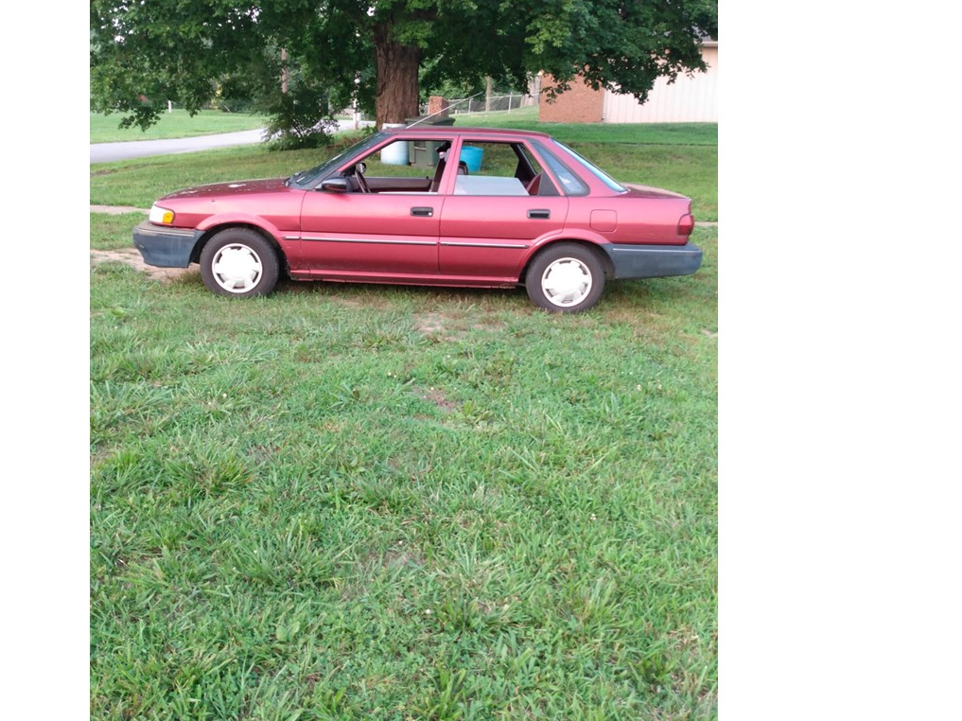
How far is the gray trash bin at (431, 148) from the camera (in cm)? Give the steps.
Opposite edges: (432, 115), (432, 168)
True size ≈ 31.0 cm
Size in pixels = 168 - 115 = 53 px
Focal length ≈ 800 px
Distance = focal length · true size / size in pixels = 800 · 31.0 / 53 = 467.9 cm
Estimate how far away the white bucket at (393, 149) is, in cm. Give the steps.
Opposite edges: (394, 123), (394, 165)
True size ≈ 24.7 cm
Size in pixels = 165 - 123 = 42 px
Distance = focal length · true size / size in pixels = 800 · 24.7 / 42 = 470.5 cm
